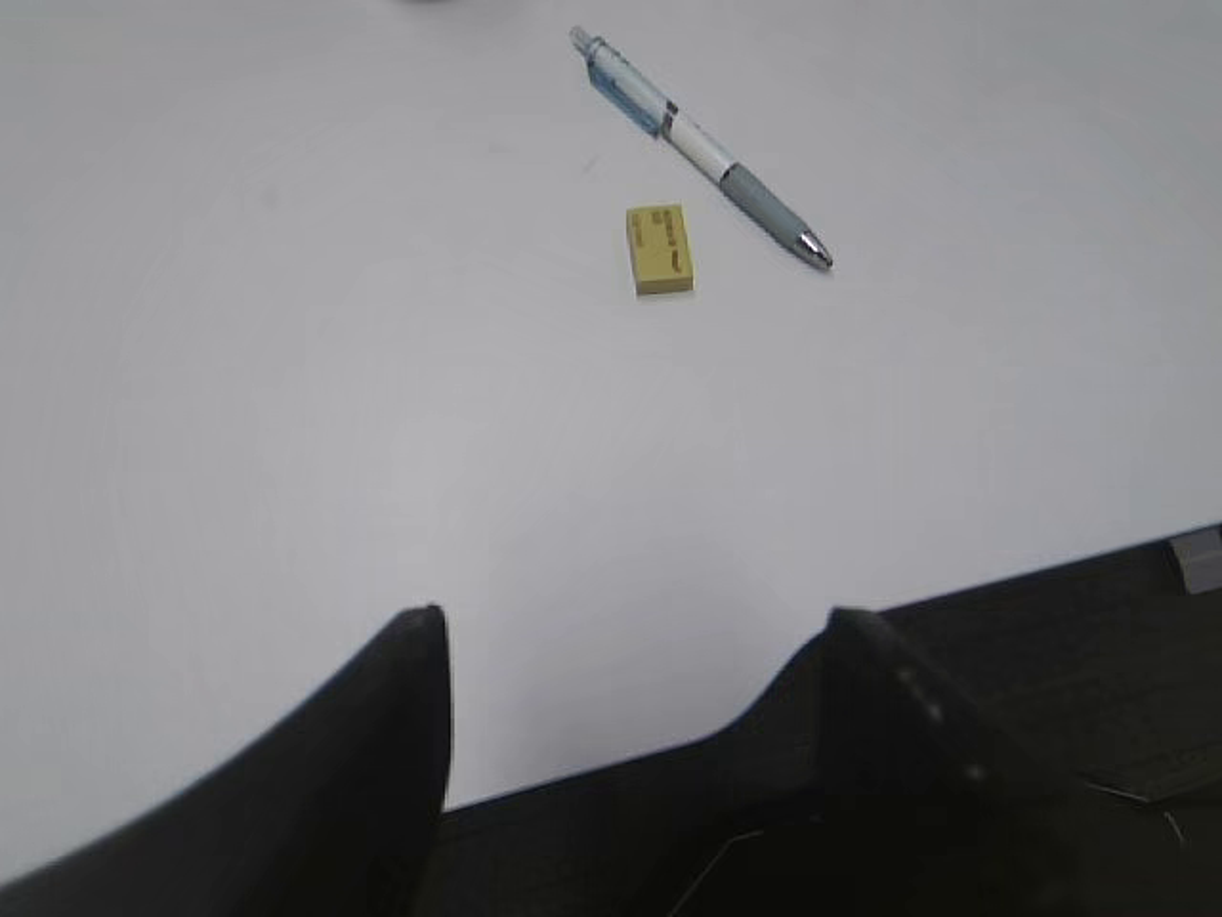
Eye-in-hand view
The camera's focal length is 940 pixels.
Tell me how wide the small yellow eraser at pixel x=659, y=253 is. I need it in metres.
0.022
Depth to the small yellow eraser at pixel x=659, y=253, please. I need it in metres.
0.353
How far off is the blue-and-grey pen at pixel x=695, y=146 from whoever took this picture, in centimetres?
37.6
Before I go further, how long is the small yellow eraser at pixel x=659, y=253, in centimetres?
3.4
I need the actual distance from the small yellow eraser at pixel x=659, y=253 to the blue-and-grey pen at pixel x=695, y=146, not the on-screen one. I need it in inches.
2.1
